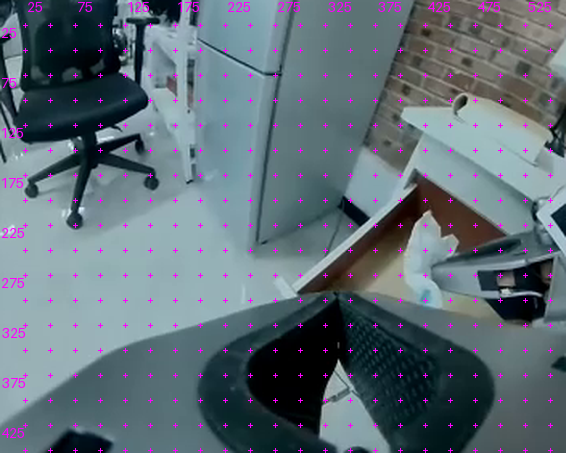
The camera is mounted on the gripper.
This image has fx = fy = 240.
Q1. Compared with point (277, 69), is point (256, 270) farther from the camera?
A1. yes

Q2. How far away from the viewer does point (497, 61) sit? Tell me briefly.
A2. From where the picture was taken, point (497, 61) is about 45.6 cm away.

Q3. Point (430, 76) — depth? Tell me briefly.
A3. Point (430, 76) lies at roughly 65.9 cm from the camera.

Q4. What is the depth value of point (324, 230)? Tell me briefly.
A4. The distance between the lens and point (324, 230) is 113.5 cm.

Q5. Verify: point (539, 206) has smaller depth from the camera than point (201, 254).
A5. yes

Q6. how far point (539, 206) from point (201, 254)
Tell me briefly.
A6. distance from point (539, 206) to point (201, 254) is roughly 99.5 cm

